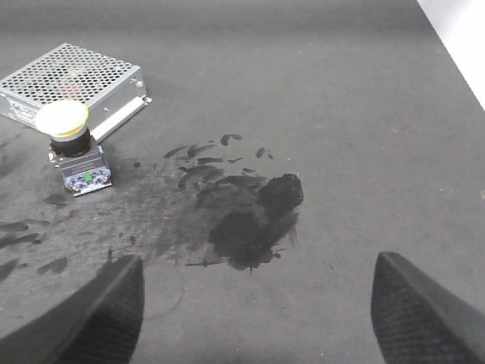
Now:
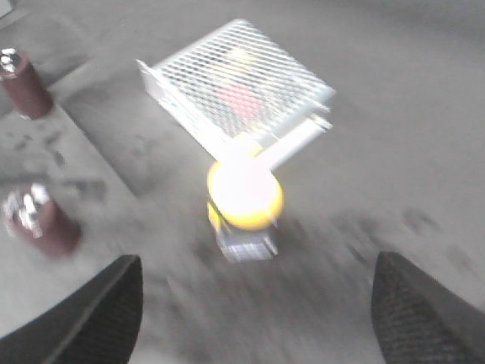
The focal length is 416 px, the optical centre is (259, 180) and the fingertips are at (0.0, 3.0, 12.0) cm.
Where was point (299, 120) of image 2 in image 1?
[125, 96]
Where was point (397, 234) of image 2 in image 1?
[217, 151]
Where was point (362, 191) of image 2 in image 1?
[186, 133]
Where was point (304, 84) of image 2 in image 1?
[121, 69]
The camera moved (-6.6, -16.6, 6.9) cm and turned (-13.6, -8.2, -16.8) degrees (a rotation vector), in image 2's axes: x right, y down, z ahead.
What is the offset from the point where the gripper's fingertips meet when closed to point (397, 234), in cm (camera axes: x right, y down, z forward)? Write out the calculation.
Match in image 1: (217, 151)
Lens distortion: small
With the camera's turn undone = (217, 151) rotated by (13.6, 8.2, 16.8) degrees = (301, 47)
Disparity in y = 47 - 234 = -187 px
Pixels from centre = 47 - 180 = -133 px
Depth = (focal length * move down - pixels from centre * move ahead) / disparity = (416 * (-16.6) - (-133) * 6.9) / (-187) = (-6905.6 - (-917.7)) / (-187) = -5987.9 / (-187) = 32.0 cm
Right of the camera = (x - centre x) * depth / focal length = (397 - 259) * 32.0 / 416 = 10.6 cm
Down from the camera = (y - centre y) * depth / focal length = (234 - 180) * 32.0 / 416 = 4.2 cm
Offset = (right, down, depth) - fingertips = (10.6, 4.2, 32.0) - (0.0, 3.0, 12.0) = (10.6, 1.2, 20.0) cm
Would the fingertips close on that exact spot? no
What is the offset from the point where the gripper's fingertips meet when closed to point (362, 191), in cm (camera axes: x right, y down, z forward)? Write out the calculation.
Match in image 1: (186, 133)
Lens distortion: small
With the camera's turn undone = (186, 133) rotated by (13.6, 8.2, 16.8) degrees = (275, 19)
Disparity in y = 19 - 191 = -172 px
Pixels from centre = 19 - 180 = -161 px
Depth = (focal length * move down - pixels from centre * move ahead) / disparity = (416 * (-16.6) - (-161) * 6.9) / (-172) = (-6905.6 - (-1110.9)) / (-172) = -5794.7 / (-172) = 33.7 cm
Right of the camera = (x - centre x) * depth / focal length = (362 - 259) * 33.7 / 416 = 8.3 cm
Down from the camera = (y - centre y) * depth / focal length = (191 - 180) * 33.7 / 416 = 0.9 cm
Offset = (right, down, depth) - fingertips = (8.3, 0.9, 33.7) - (0.0, 3.0, 12.0) = (8.3, -2.1, 21.7) cm
Would the fingertips close on that exact spot? no
